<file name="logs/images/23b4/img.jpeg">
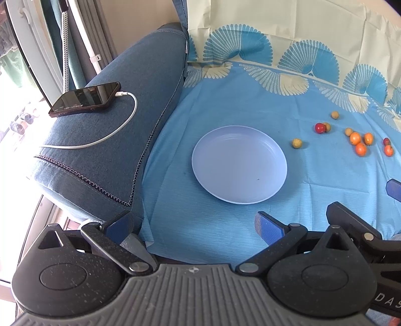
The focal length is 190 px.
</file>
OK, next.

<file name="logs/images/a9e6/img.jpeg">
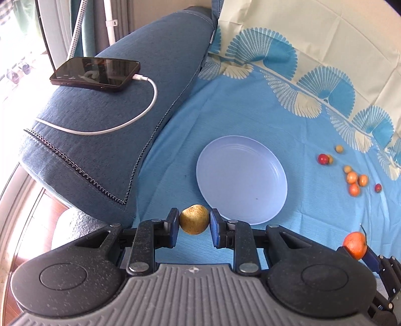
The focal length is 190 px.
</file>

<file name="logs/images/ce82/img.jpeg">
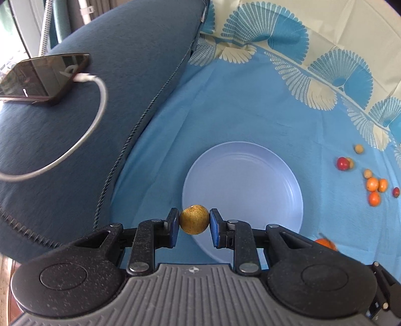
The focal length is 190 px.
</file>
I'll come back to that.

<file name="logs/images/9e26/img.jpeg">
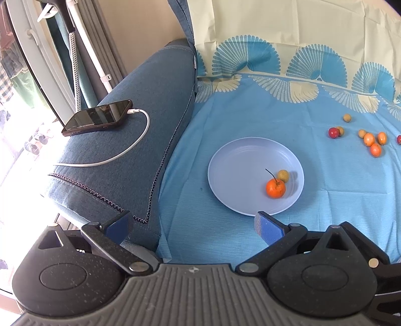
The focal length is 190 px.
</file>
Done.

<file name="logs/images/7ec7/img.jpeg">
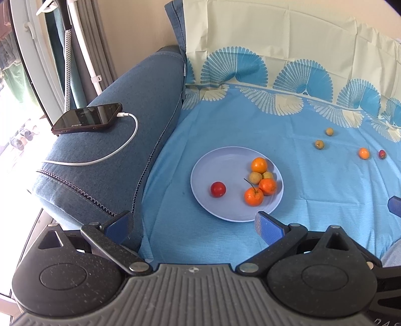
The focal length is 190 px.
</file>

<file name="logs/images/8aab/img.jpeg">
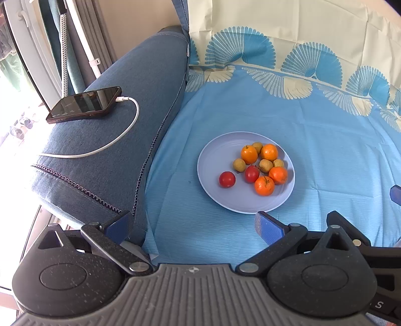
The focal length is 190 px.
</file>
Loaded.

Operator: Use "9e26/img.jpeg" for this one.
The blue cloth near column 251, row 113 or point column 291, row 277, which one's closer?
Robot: point column 291, row 277
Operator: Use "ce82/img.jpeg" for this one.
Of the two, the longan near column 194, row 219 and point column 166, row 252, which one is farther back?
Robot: point column 166, row 252
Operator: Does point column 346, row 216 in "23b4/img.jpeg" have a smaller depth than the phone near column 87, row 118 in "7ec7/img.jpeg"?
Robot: yes
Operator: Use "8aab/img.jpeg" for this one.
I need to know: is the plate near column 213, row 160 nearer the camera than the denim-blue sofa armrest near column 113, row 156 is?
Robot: no
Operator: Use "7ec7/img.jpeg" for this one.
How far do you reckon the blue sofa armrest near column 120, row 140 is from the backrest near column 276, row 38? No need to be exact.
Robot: 63 centimetres
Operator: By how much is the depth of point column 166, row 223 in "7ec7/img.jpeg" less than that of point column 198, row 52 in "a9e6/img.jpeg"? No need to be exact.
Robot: 11 centimetres
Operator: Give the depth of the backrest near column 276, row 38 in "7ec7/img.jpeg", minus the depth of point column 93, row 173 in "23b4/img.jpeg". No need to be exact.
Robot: 27 centimetres
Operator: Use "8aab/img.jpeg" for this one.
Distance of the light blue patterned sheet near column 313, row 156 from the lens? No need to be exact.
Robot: 38 centimetres
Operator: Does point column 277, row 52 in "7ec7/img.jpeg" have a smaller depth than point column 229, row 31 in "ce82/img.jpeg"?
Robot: no
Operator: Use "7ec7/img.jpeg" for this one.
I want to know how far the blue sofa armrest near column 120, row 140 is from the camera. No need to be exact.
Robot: 31 centimetres
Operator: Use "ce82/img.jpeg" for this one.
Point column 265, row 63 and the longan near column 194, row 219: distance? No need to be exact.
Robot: 46 centimetres
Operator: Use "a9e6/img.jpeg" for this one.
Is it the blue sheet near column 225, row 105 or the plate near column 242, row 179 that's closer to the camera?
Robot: the plate
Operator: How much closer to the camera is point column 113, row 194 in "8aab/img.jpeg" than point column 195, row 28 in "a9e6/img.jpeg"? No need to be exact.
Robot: 19 centimetres
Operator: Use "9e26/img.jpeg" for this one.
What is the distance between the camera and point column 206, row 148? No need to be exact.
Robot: 45 centimetres
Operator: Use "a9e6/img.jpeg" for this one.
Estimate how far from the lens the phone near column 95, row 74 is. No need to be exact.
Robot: 24 centimetres
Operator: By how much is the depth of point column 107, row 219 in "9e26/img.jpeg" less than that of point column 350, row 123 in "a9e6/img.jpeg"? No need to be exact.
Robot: 31 centimetres
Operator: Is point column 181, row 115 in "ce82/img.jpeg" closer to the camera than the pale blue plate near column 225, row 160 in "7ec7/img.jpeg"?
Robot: yes
